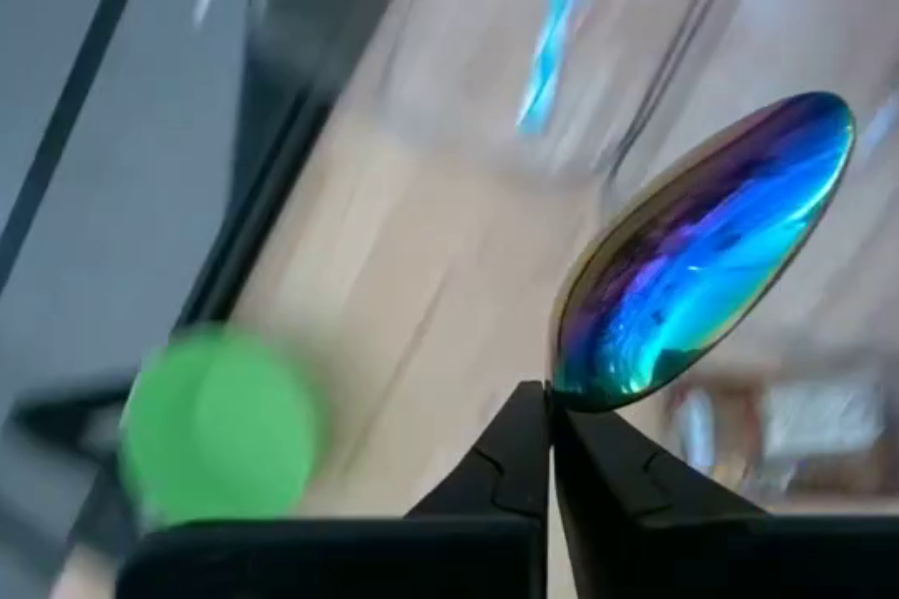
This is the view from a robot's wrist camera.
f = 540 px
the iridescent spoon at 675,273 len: 6.1 cm.
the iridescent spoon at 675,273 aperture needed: 2.3 cm.
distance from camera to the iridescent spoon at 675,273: 7.9 cm.
